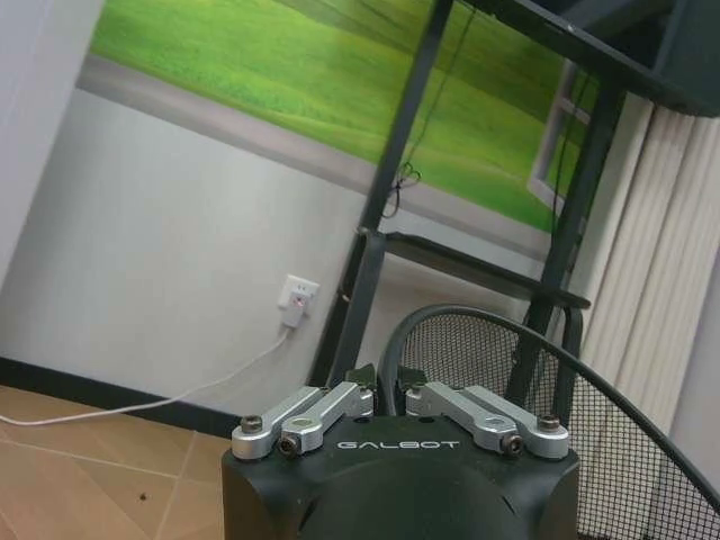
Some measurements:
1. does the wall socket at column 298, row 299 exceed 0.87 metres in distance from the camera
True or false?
True
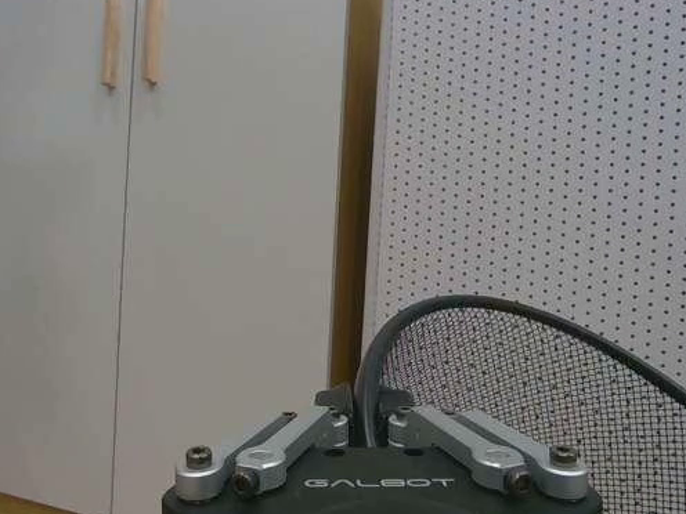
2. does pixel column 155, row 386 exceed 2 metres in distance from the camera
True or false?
False
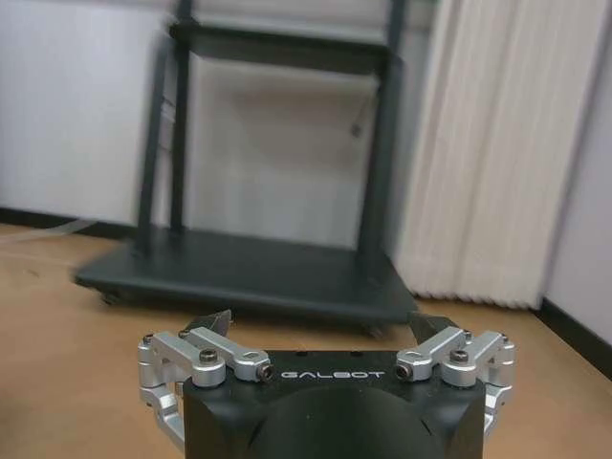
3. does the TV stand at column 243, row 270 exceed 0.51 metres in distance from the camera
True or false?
True
